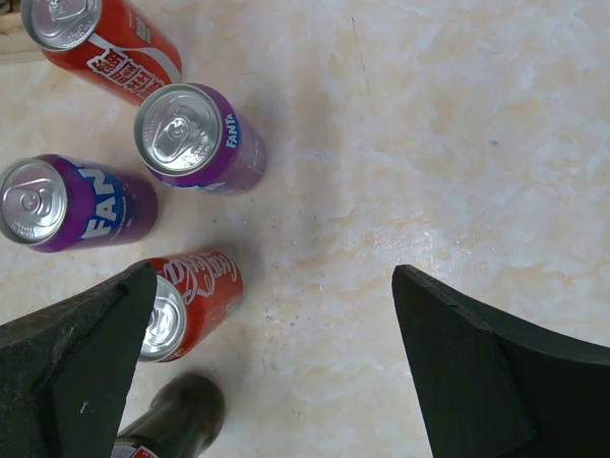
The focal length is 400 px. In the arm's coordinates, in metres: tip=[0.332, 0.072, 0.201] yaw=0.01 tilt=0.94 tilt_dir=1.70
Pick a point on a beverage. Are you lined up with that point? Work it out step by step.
Beverage: at (195, 142)
Where the gripper would land if lowered straight down: (312, 254)
Error right in the picture ≈ -0.058 m
Error up in the picture ≈ 0.067 m
Picture right, in the arm's axes = (cos(yaw), sin(yaw)) = (cos(0.01), sin(0.01)) = (1.000, 0.010)
Picture up, in the arm's axes = (-sin(yaw), cos(yaw)) = (-0.010, 1.000)
Move = error right · picture right + error up · picture up = -0.058 · (1.000, 0.010) + 0.067 · (-0.010, 1.000) = (-0.059, 0.066) m
Goal = tip + move = (0.332, 0.072) + (-0.059, 0.066) = (0.273, 0.138) m
Length of the move = √((-0.059)² + 0.066²) = 0.089 m
Lined up (within 0.02 m)? 0.089 ≥ 0.02, so no
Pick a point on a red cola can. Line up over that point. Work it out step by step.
Red cola can: at (199, 289)
Where the gripper would land if lowered straight down: (312, 254)
Error right in the picture ≈ -0.062 m
Error up in the picture ≈ -0.019 m
Picture right, in the arm's axes = (cos(yaw), sin(yaw)) = (cos(0.01), sin(0.01)) = (1.000, 0.010)
Picture up, in the arm's axes = (-sin(yaw), cos(yaw)) = (-0.010, 1.000)
Move = error right · picture right + error up · picture up = -0.062 · (1.000, 0.010) + (-0.019) · (-0.010, 1.000) = (-0.062, -0.020) m
Goal = tip + move = (0.332, 0.072) + (-0.062, -0.020) = (0.270, 0.052) m
Length of the move = √((-0.062)² + (-0.020)²) = 0.065 m
Already lined up (within 0.02 m)? 0.065 ≥ 0.02, so no
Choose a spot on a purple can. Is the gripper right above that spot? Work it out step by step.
Purple can: at (55, 203)
Where the gripper would land if lowered straight down: (312, 254)
Error right in the picture ≈ -0.149 m
Error up in the picture ≈ 0.032 m
Picture right, in the arm's axes = (cos(yaw), sin(yaw)) = (cos(0.01), sin(0.01)) = (1.000, 0.010)
Picture up, in the arm's axes = (-sin(yaw), cos(yaw)) = (-0.010, 1.000)
Move = error right · picture right + error up · picture up = -0.149 · (1.000, 0.010) + 0.032 · (-0.010, 1.000) = (-0.149, 0.031) m
Goal = tip + move = (0.332, 0.072) + (-0.149, 0.031) = (0.183, 0.103) m
Length of the move = √((-0.149)² + 0.031²) = 0.152 m
Lined up (within 0.02 m)? 0.152 ≥ 0.02, so no
